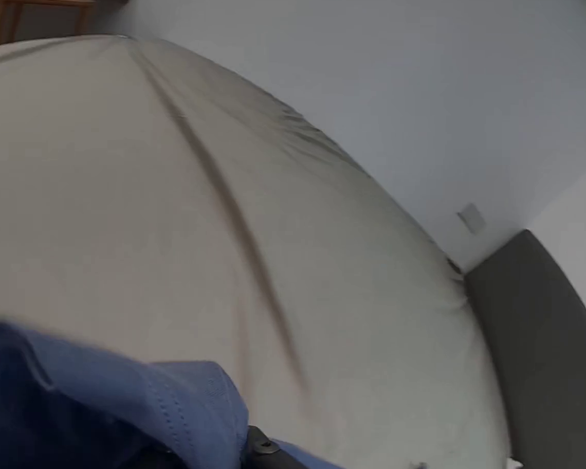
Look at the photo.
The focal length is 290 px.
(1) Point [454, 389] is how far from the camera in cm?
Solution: 56.9 cm.
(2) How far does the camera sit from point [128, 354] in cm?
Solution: 18.3 cm.
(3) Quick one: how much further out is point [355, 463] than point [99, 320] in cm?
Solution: 6.9 cm.
